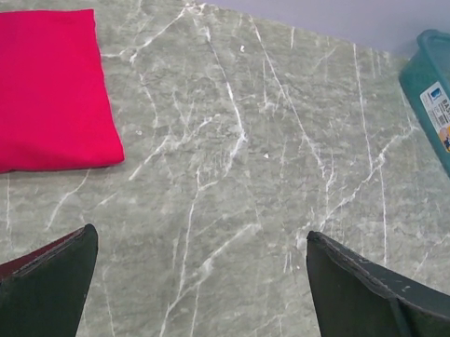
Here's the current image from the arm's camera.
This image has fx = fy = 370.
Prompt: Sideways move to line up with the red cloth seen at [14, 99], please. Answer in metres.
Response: My estimate is 0.214 m left.

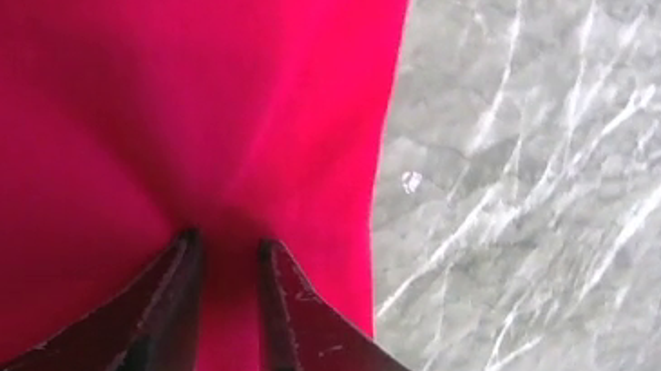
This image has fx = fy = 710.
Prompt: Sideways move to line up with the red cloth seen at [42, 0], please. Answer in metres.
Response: My estimate is 0.029 m left.

